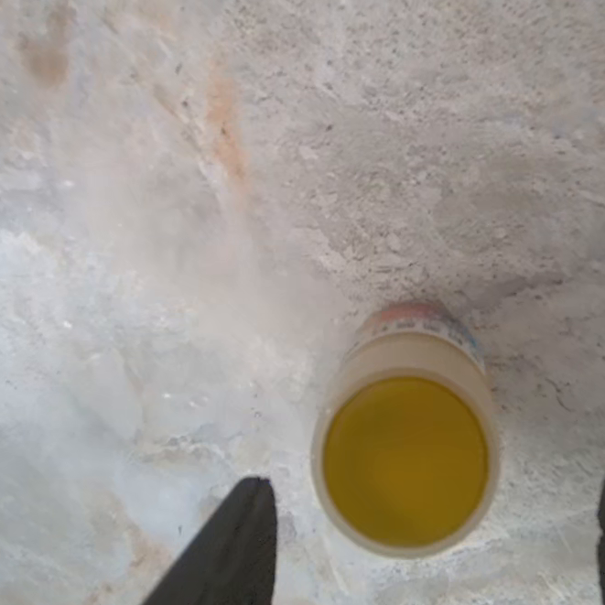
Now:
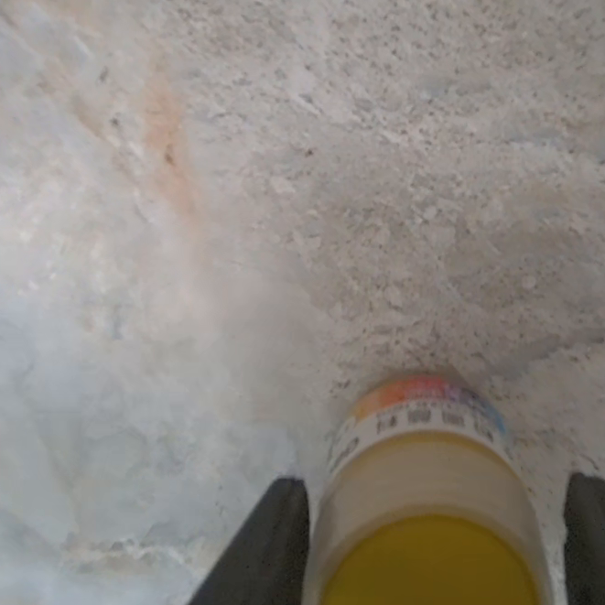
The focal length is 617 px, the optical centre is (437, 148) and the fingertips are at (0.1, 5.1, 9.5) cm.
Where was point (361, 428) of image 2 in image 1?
[361, 337]
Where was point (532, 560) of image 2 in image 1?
[484, 420]
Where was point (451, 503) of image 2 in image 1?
[424, 368]
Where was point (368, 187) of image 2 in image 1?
[373, 155]
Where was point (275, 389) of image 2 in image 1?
[298, 315]
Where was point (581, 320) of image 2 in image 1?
[543, 265]
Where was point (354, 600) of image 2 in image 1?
[349, 440]
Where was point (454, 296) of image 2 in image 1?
[441, 243]
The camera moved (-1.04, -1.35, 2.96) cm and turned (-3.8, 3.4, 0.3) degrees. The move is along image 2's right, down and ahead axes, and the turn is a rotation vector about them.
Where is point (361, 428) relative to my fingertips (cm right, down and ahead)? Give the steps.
Match in image 1: (361, 337)
Lens distortion: small
With the camera's turn undone = (361, 337) rotated by (3.8, -3.4, -0.3) degrees = (326, 295)
Shift in y = 295 - 428 = -133 px
Pixels from centre = 295 - 148 = 147 px
Depth = (focal length * move down - pixels from centre * move ahead) / shift = (617 * (-1.35) - 147 * 2.96) / (-133) = (-832.95 - 435.12) / (-133) = -1268.07 / (-133) = 9.5 cm
Right of the camera ~ -1.2 cm
Down from the camera ~ 4.0 cm
From the fingertips = (right, down, depth) - fingertips = (-1.2, 4.0, 9.5) - (0.1, 5.1, 9.5) = (-1.3, -1.1, 0.0) cm
Is that point where the fingertips would close? yes
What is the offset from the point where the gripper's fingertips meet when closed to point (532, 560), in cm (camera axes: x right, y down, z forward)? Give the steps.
Match in image 1: (484, 420)
Lens distortion: small
With the camera's turn undone = (484, 420) rotated by (3.8, -3.4, -0.3) degrees = (448, 372)
Shift in y = 372 - 560 = -188 px
Pixels from centre = 372 - 148 = 224 px
Depth = (focal length * move down - pixels from centre * move ahead) / shift = (617 * (-1.35) - 224 * 2.96) / (-188) = (-832.95 - 663.04) / (-188) = -1495.99 / (-188) = 8.0 cm
Right of the camera ~ 1.2 cm
Down from the camera ~ 5.0 cm
From the fingertips = (right, down, depth) - fingertips = (1.2, 5.0, 8.0) - (0.1, 5.1, 9.5) = (1.1, -0.1, -1.5) cm
Is that point where the fingertips would close? yes
